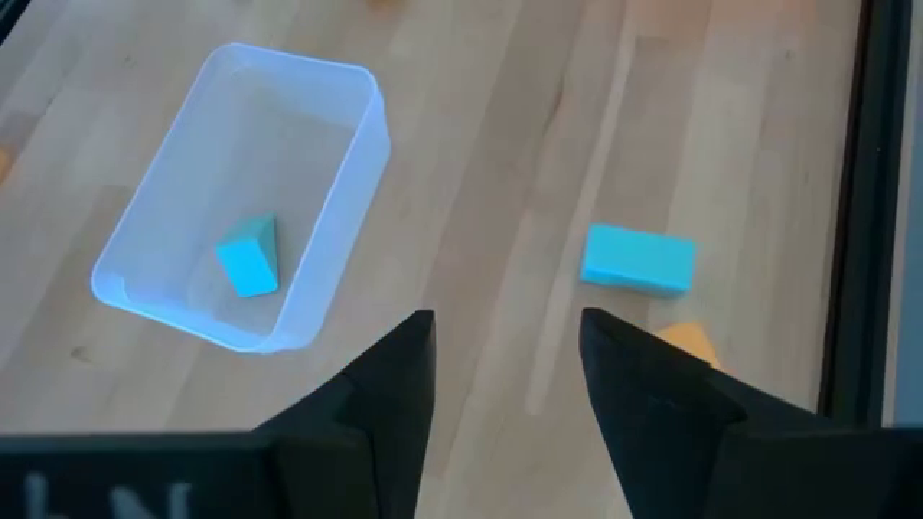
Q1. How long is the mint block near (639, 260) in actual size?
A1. 6.4cm

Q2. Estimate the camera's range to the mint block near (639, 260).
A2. 27.9cm

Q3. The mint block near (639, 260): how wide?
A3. 3.4cm

